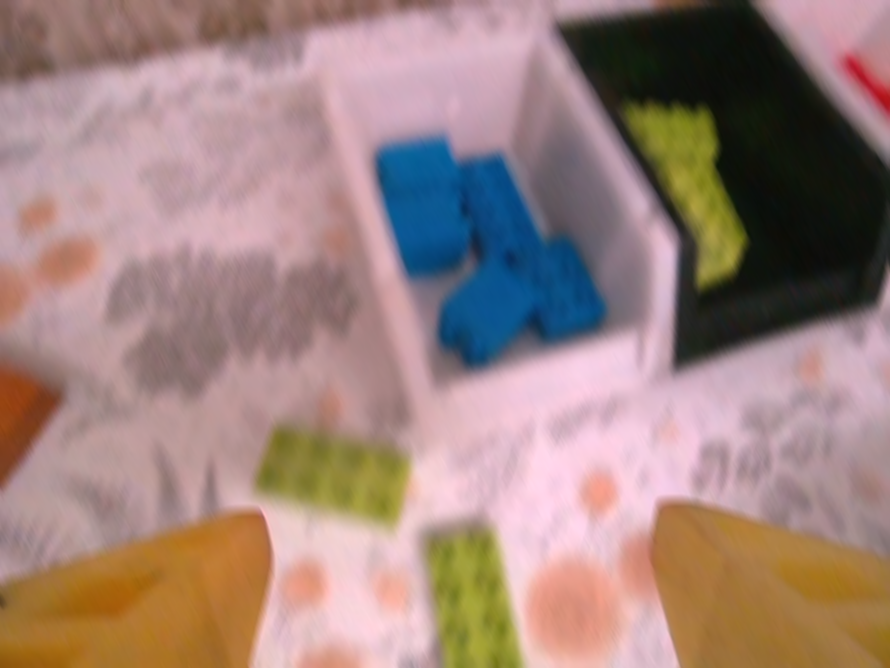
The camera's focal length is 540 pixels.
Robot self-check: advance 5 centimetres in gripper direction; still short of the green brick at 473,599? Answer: Yes
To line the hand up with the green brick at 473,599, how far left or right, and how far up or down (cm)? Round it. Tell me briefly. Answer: 1 centimetre to the right and 12 centimetres down, roughly.
